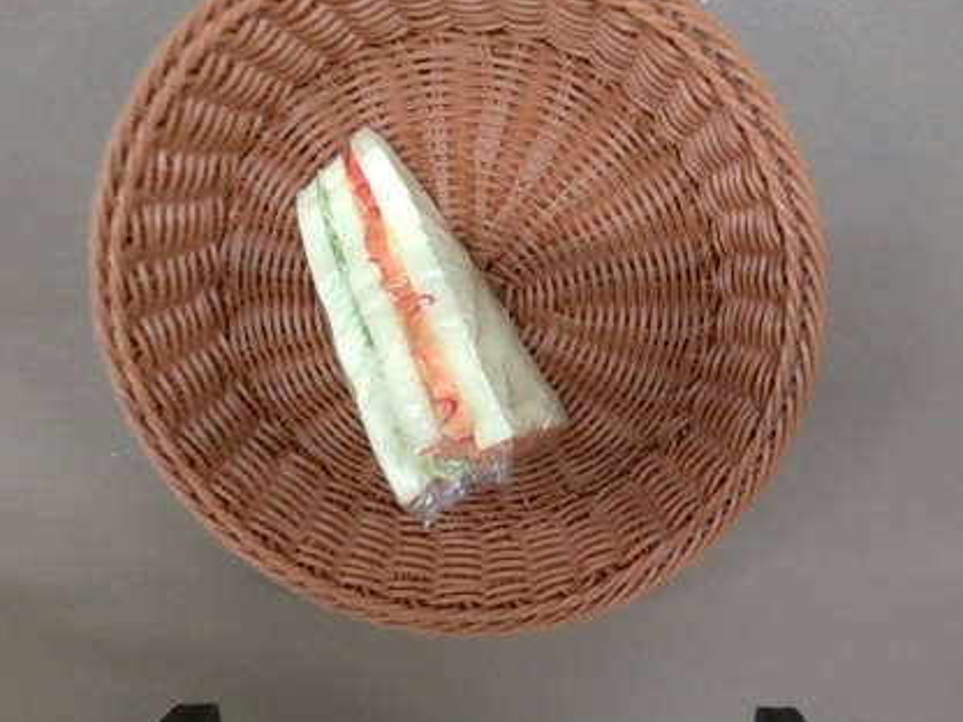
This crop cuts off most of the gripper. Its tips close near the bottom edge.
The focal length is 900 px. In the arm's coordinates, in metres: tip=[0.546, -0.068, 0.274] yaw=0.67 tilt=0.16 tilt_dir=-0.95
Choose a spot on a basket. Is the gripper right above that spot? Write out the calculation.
Basket: pixel (707, 142)
Spot straight below the gripper: (527, 432)
Gap right in the image: about 0.071 m
Gap up in the image: about 0.097 m
Image right, in the arm's axes = (cos(yaw), sin(yaw)) = (cos(0.67), sin(0.67)) = (0.784, 0.621)
Image up, in the arm's axes = (-sin(yaw), cos(yaw)) = (-0.621, 0.784)
Move = gap right * image right + gap up * image up = 0.071 * (0.784, 0.621) + 0.097 * (-0.621, 0.784) = (-0.005, 0.120) m
Target = tip + move = (0.546, -0.068) + (-0.005, 0.120) = (0.541, 0.052) m
Distance to move = sqrt((-0.005)^2 + 0.120^2) = 0.120 m
Lined up (within 0.02 m)? 0.120 >= 0.02, so no
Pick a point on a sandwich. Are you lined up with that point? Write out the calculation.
Sandwich: pixel (422, 325)
Spot straight below the gripper: (527, 432)
Gap right in the image: about -0.036 m
Gap up in the image: about 0.037 m
Image right, in the arm's axes = (cos(yaw), sin(yaw)) = (cos(0.67), sin(0.67)) = (0.784, 0.621)
Image up, in the arm's axes = (-sin(yaw), cos(yaw)) = (-0.621, 0.784)
Move = gap right * image right + gap up * image up = -0.036 * (0.784, 0.621) + 0.037 * (-0.621, 0.784) = (-0.051, 0.007) m
Target = tip + move = (0.546, -0.068) + (-0.051, 0.007) = (0.495, -0.061) m
Distance to move = sqrt((-0.051)^2 + 0.007^2) = 0.051 m
Lined up (within 0.02 m)? 0.051 >= 0.02, so no
